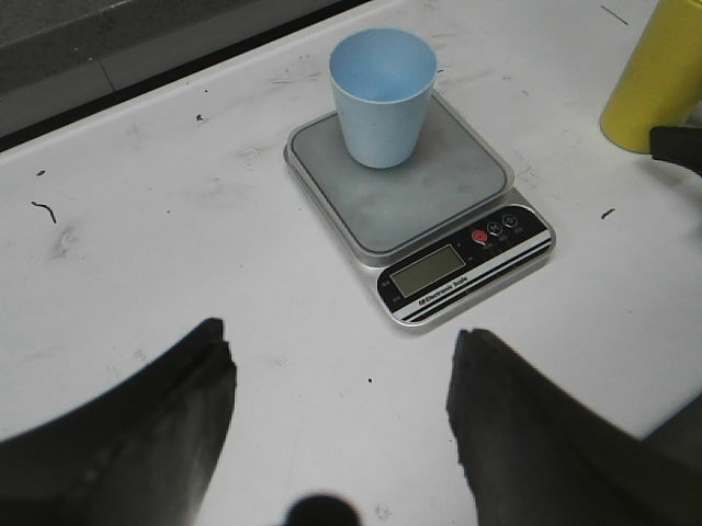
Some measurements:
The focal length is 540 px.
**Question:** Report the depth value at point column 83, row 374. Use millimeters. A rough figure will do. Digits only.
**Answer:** 383

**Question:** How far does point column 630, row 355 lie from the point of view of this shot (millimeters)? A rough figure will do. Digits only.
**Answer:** 378

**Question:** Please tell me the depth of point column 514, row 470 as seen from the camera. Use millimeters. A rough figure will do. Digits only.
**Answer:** 89

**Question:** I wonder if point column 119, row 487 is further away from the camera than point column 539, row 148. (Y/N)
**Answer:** N

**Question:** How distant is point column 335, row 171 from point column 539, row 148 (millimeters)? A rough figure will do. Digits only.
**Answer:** 191

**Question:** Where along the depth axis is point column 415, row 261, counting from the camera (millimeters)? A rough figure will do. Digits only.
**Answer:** 398

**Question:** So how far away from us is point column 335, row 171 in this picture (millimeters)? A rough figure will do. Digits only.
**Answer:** 425

